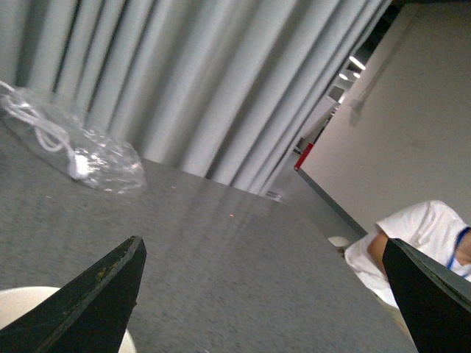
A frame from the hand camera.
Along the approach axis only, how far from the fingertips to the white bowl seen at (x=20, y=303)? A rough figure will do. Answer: About 5 cm, forward only.
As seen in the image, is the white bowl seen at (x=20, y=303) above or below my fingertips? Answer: The white bowl seen at (x=20, y=303) appears below the fingertips in the image.
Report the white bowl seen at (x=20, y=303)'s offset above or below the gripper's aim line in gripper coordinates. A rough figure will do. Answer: It's 10 cm down in the gripper's frame.
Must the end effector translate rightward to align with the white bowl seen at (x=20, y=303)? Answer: no
